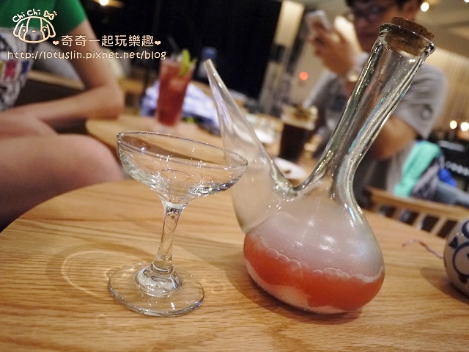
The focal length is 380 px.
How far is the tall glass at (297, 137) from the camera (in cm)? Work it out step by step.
Edge pixels: (300, 106), (295, 163)
Actual span ≈ 15.2 cm
Span in the image = √((300 − 295)² + (163 − 106)²) = 57 px
Depth = focal length × actual span ÷ span in the image = 380 × 15.2 ÷ 57 = 101.3 cm
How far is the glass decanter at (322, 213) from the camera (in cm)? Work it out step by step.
Edge pixels: (379, 29), (379, 289)
Actual span ≈ 20.3 cm
Span in the image = 289 − 29 = 260 px
Depth = focal length × actual span ÷ span in the image = 380 × 20.3 ÷ 260 = 29.7 cm
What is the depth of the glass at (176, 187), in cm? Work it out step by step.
Edge pixels: (173, 135), (173, 316)
Actual span ≈ 13.3 cm
Span in the image = 316 − 135 = 181 px
Depth = focal length × actual span ÷ span in the image = 380 × 13.3 ÷ 181 = 27.9 cm
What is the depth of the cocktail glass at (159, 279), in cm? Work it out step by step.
Edge pixels: (175, 136), (175, 316)
Actual span ≈ 13.3 cm
Span in the image = 316 − 136 = 180 px
Depth = focal length × actual span ÷ span in the image = 380 × 13.3 ÷ 180 = 28.1 cm
